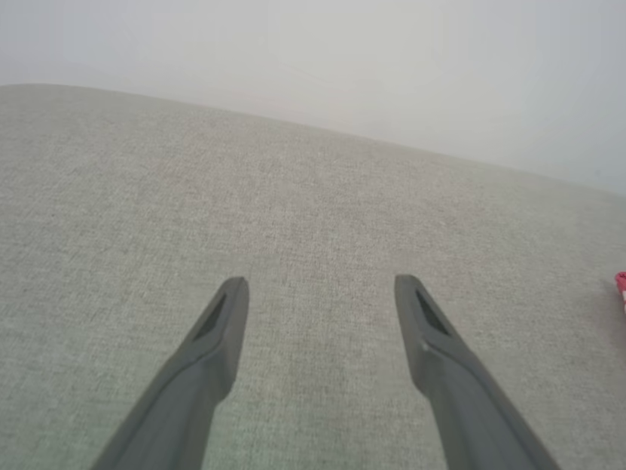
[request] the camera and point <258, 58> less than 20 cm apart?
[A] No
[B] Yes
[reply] A
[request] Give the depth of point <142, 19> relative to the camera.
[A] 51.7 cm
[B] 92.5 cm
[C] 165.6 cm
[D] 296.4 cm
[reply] A
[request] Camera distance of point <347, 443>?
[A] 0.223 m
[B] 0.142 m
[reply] B
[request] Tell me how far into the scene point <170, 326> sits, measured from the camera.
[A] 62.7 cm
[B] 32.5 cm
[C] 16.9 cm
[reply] C
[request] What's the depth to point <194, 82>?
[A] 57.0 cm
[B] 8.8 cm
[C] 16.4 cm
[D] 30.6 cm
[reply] A
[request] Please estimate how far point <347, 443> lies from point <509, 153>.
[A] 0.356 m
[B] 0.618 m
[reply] B
